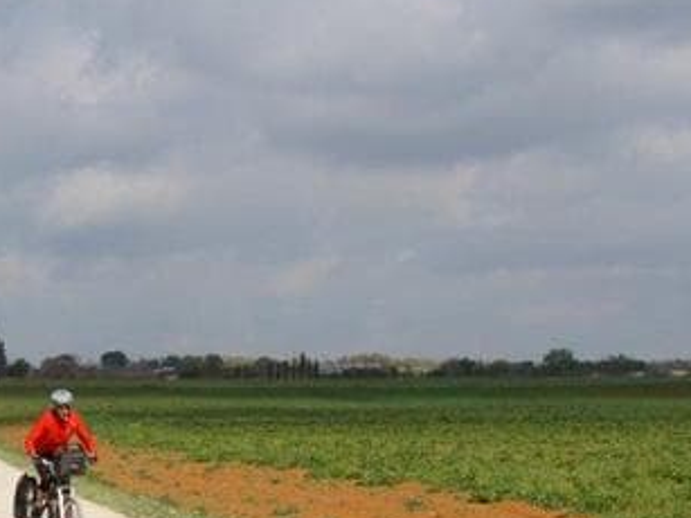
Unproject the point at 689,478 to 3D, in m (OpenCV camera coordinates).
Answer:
(7.62, 4.86, 39.33)

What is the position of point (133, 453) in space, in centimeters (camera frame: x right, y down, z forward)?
(-663, 610, 5533)

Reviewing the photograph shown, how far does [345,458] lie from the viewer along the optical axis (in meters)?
50.5

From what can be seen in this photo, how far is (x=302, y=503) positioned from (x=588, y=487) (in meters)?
5.96

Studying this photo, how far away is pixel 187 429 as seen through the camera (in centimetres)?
7554

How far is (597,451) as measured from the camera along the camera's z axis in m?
52.8

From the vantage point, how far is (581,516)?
3091 cm

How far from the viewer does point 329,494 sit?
37.2 meters

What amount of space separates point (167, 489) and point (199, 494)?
1663 millimetres

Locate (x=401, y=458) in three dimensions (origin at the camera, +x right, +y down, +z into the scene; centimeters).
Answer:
(158, 561, 4987)

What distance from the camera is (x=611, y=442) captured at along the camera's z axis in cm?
5903

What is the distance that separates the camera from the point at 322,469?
45516 millimetres

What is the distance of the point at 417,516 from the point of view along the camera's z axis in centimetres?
3118

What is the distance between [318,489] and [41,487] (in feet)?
56.3

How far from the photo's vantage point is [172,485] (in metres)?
39.9

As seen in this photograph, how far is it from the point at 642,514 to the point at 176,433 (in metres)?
42.7
